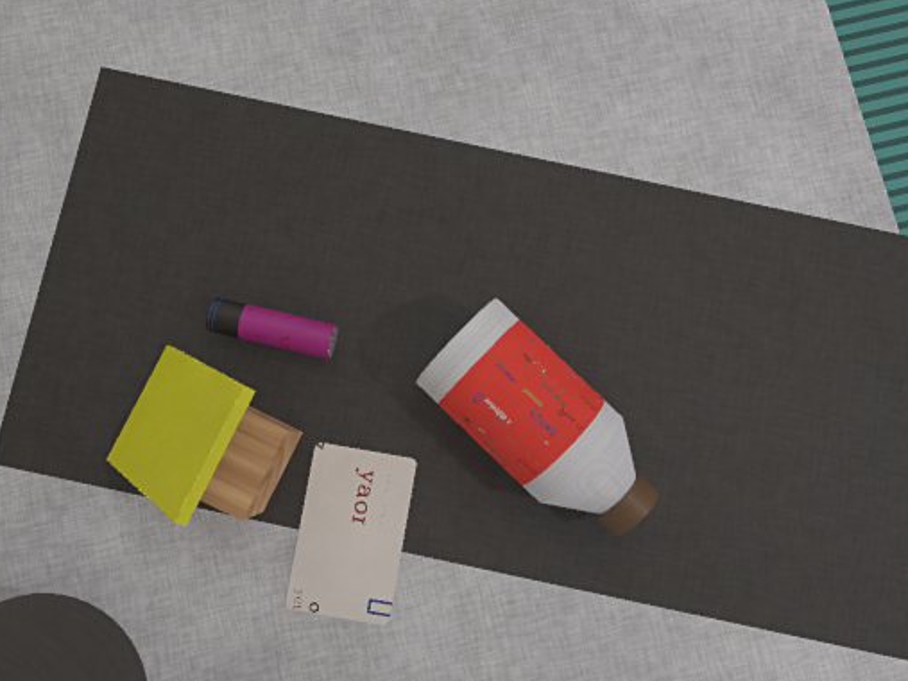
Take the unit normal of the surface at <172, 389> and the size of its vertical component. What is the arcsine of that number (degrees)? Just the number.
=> 48
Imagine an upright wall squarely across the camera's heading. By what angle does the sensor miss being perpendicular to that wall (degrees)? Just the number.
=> 8
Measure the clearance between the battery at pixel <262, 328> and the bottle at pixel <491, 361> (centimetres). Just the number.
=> 5
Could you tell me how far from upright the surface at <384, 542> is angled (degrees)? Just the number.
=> 90
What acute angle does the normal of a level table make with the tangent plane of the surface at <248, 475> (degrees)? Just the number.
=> 90
